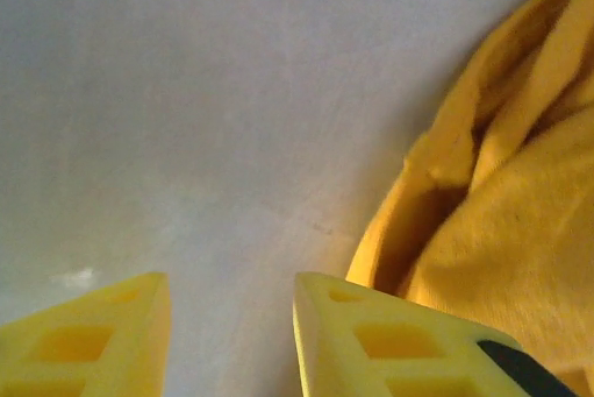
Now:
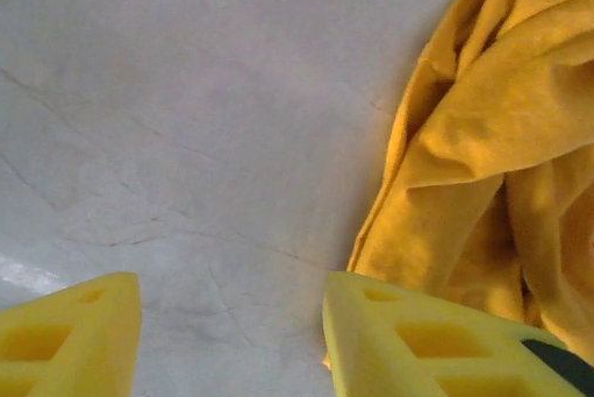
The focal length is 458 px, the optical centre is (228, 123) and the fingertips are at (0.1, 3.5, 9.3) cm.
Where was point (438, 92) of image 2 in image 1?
[438, 204]
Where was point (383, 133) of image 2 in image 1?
[336, 263]
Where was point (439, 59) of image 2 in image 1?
[442, 162]
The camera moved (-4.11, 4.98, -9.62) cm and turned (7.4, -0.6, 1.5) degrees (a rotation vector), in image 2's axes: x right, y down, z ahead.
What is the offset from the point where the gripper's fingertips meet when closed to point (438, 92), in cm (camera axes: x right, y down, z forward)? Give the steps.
In image 1: (438, 204)
Lens distortion: small
Corrected for the turn = (438, 204) rotated by (-7.4, 0.6, -1.5) degrees = (453, 261)
Shift in y = 261 - 92 = 169 px
Pixels from centre = 261 - 123 = 138 px
Depth = (focal length · move down - pixels from centre · move ahead) / shift = (458 · 4.98 - 138 · (-9.62)) / 169 = (2280.84 - (-1327.56)) / 169 = 3608.4 / 169 = 21.4 cm
Right of the camera = (x - centre x) · depth / focal length = (438 - 228) · 21.4 / 458 = 9.8 cm
Down from the camera = (y - centre y) · depth / focal length = (92 - 123) · 21.4 / 458 = -1.4 cm
From the fingertips = (right, down, depth) - fingertips = (9.8, -1.4, 21.4) - (0.1, 3.5, 9.3) = (9.7, -4.9, 12.1) cm
Between the fingers? no
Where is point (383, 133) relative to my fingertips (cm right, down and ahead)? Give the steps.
In image 1: (336, 263)
Lens distortion: small
Corrected for the turn = (336, 263) rotated by (-7.4, 0.6, -1.5) degrees = (351, 328)
Shift in y = 328 - 133 = 195 px
Pixels from centre = 328 - 123 = 205 px
Depth = (focal length · move down - pixels from centre · move ahead) / shift = (458 · 4.98 - 205 · (-9.62)) / 195 = (2280.84 - (-1972.1)) / 195 = 4252.94 / 195 = 21.8 cm
Right of the camera = (x - centre x) · depth / focal length = (383 - 228) · 21.8 / 458 = 7.4 cm
Down from the camera = (y - centre y) · depth / focal length = (133 - 123) · 21.8 / 458 = 0.5 cm
From the fingertips = (right, down, depth) - fingertips = (7.4, 0.5, 21.8) - (0.1, 3.5, 9.3) = (7.3, -3.0, 12.5) cm
Between the fingers? no
